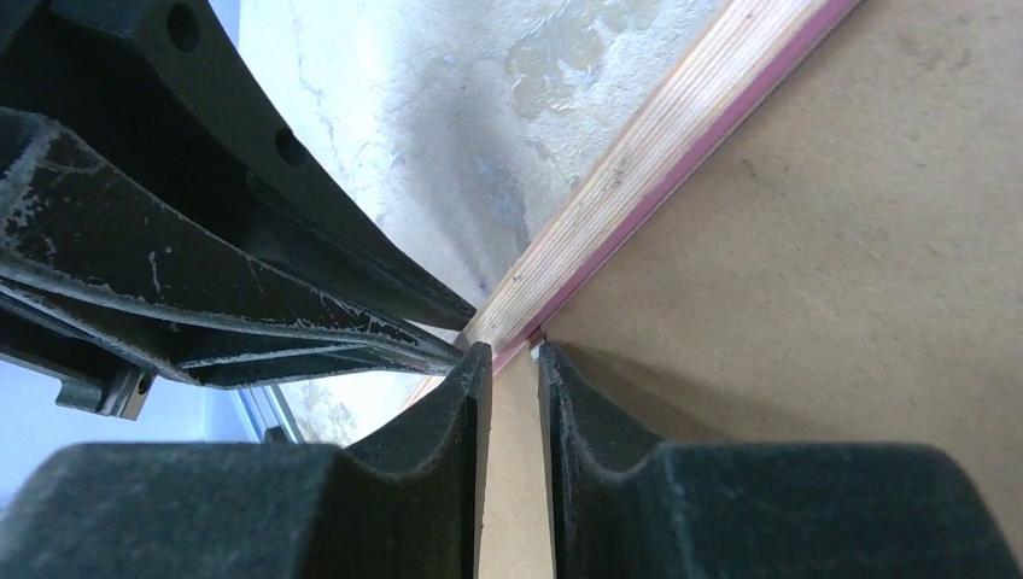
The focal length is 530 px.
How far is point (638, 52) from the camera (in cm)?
13.0
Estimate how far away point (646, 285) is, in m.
0.127
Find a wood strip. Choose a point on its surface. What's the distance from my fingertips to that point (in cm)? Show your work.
Where the fingertips would meet: at (515, 352), depth ≈ 15.0 cm
Wood strip: at (761, 35), depth ≈ 9.2 cm
Forward = object depth − fingertip depth = 9.2 − 15.0 = -5.8 cm
Right of the fingertips ≈ 4.4 cm
Down from the fingertips ≈ -6.2 cm
Distance = √(forward² + right² + down²) = √((-5.8)² + 4.4² + (-6.2)²) = 9.6 cm
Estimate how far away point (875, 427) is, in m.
0.097
